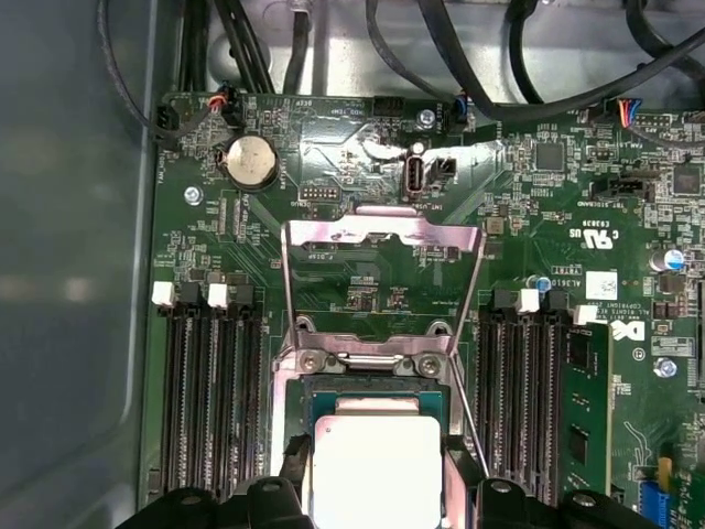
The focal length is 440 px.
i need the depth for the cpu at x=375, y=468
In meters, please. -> I'd say 0.146 meters.
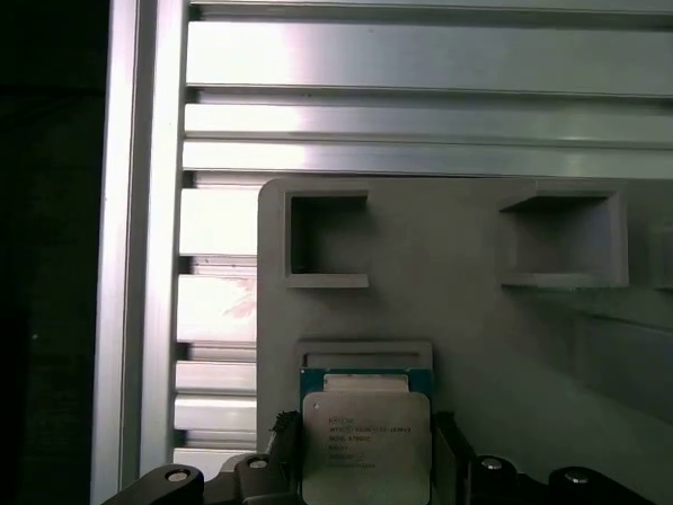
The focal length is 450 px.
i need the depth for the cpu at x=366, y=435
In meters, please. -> I'd say 0.147 meters.
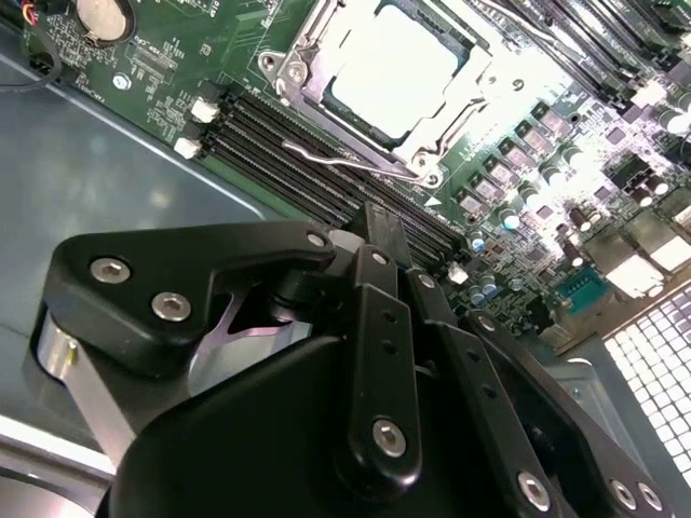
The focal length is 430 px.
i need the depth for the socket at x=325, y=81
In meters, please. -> I'd say 0.185 meters.
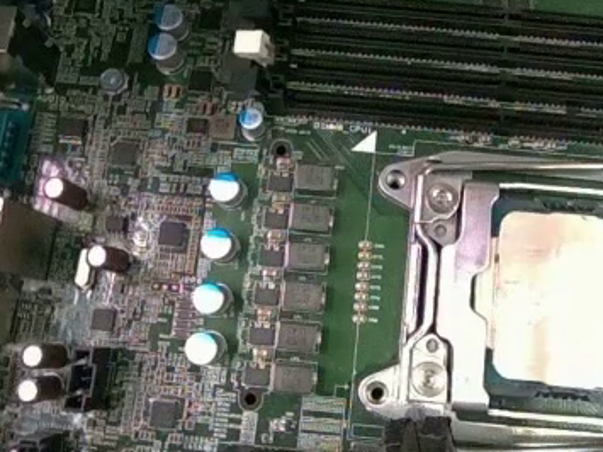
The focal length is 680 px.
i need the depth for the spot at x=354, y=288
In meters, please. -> I'd say 0.181 meters.
